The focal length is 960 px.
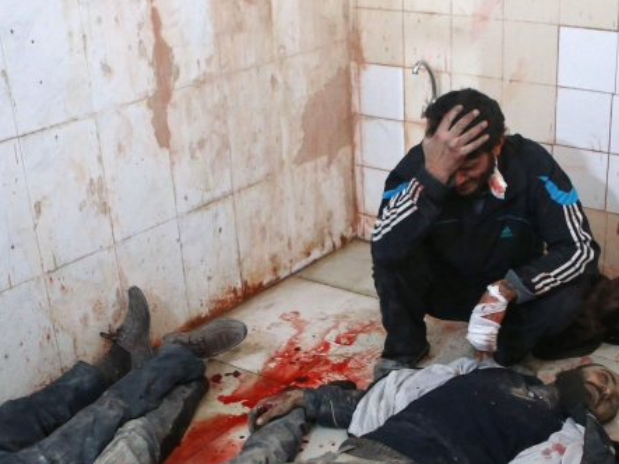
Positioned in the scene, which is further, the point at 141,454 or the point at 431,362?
the point at 431,362

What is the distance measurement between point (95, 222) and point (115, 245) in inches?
4.9

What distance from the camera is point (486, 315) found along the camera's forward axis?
10.2 ft

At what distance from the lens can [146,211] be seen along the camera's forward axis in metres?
3.50

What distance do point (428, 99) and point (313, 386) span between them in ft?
4.60

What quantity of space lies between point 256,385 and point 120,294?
0.59 meters

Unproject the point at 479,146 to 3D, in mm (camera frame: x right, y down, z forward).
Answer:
(524, -264, 2915)

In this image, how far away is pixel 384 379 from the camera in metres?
2.92

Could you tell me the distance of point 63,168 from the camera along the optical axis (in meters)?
3.21

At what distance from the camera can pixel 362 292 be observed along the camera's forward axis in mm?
3983

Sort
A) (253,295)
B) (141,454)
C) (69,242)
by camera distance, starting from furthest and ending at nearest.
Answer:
(253,295) → (69,242) → (141,454)

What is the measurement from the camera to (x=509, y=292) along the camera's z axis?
312cm

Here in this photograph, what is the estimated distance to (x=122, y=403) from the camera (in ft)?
9.83

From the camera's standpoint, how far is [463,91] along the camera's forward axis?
2.99 metres

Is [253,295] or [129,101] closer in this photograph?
[129,101]

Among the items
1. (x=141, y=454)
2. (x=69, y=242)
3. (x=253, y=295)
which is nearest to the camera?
(x=141, y=454)

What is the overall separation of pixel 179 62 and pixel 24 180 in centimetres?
72

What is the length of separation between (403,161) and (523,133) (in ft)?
2.56

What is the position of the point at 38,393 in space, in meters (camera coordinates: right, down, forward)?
(-0.84, 0.50, 3.10)

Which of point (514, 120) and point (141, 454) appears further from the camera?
point (514, 120)

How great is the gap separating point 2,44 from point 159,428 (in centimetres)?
123

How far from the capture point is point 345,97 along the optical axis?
426 centimetres

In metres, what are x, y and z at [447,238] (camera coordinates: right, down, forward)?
(0.48, 0.02, 3.30)
